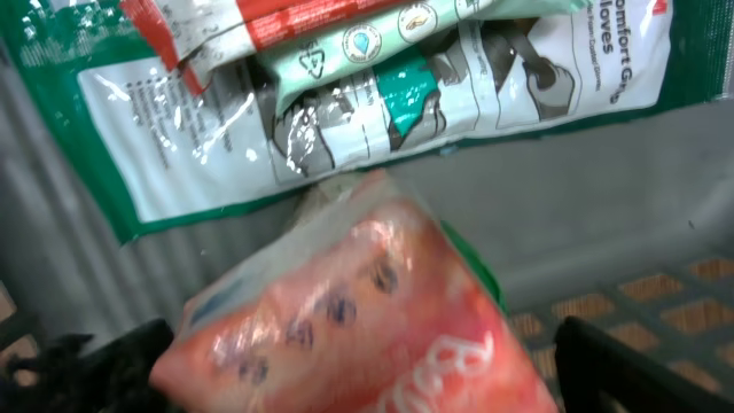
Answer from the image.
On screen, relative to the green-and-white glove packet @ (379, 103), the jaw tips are lower.
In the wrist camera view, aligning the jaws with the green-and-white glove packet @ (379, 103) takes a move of 0.5 centimeters to the right and 4.4 centimeters up.
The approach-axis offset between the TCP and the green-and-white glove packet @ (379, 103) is 8.1 centimeters.
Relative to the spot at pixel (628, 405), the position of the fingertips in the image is higher.
